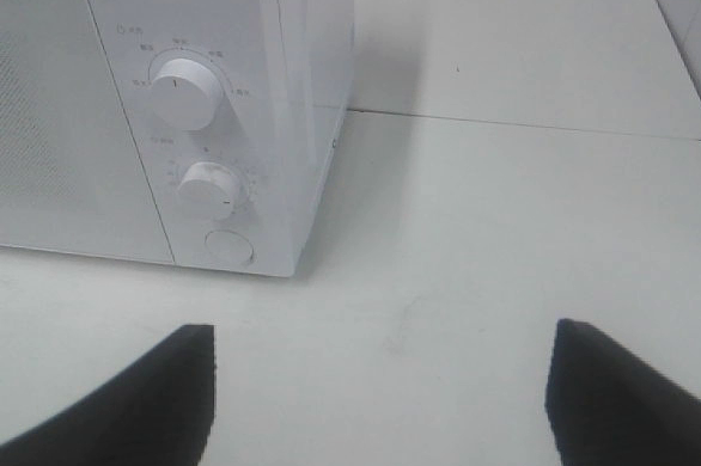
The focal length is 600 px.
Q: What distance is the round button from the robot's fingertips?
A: The gap between the jaw tips and the round button is about 0.328 meters.
